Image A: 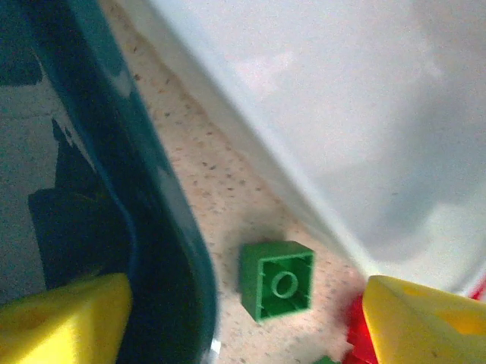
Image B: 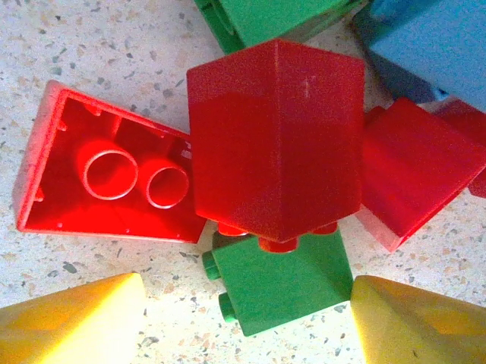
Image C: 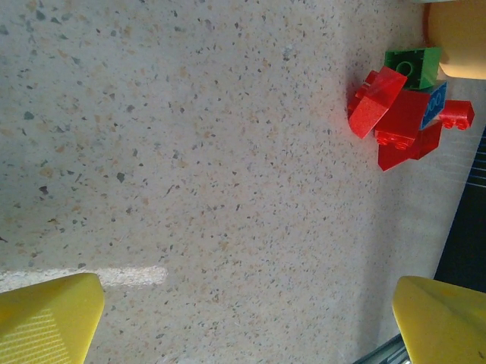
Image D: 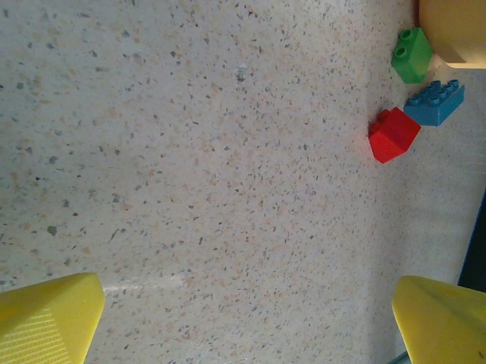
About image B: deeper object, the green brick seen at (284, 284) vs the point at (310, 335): The point at (310, 335).
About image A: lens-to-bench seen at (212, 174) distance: 14.4 centimeters.
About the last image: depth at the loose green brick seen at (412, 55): 24.6 centimeters.
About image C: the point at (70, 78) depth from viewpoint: 10.4 centimeters.
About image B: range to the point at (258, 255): 8.8 centimeters.
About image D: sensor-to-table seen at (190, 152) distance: 15.1 centimeters.
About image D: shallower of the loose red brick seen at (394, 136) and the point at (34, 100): The point at (34, 100).
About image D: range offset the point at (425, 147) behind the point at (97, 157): 22.0 centimeters.
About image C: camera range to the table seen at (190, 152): 14.4 centimeters.
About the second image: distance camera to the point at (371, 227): 9.5 centimeters.
